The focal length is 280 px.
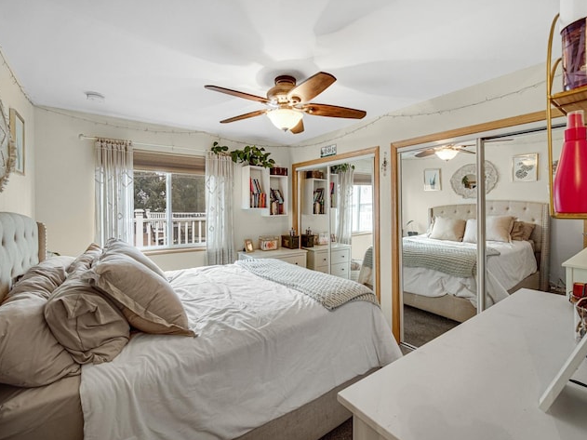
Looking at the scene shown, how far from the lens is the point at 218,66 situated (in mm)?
2025

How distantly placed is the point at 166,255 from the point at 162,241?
20 centimetres

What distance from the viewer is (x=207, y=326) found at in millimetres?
1485

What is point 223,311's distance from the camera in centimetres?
168

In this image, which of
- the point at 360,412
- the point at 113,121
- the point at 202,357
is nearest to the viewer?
the point at 360,412

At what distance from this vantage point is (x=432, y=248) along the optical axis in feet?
9.15

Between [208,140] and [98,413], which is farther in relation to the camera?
[208,140]

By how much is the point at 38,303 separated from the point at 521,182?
3071 millimetres

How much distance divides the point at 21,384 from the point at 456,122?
3.17 meters

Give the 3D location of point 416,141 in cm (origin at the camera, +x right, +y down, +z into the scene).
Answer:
(119, -76, 277)

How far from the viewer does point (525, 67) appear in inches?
82.0

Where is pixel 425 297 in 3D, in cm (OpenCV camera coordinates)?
(133, 78, 288)

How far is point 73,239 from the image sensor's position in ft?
9.85

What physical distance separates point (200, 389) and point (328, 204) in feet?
9.95

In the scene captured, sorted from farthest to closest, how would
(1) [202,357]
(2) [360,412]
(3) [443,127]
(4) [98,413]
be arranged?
(3) [443,127] > (1) [202,357] > (4) [98,413] > (2) [360,412]

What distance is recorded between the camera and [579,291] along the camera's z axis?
1117 mm

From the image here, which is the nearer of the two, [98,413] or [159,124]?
[98,413]

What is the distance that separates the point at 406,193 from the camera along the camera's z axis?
2.94m

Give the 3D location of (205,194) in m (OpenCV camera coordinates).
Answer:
(-1.19, -0.34, 3.80)

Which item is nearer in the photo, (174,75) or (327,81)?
(327,81)

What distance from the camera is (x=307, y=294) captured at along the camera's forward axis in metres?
1.94

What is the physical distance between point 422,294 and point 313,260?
1.68 metres

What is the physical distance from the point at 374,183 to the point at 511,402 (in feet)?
8.69
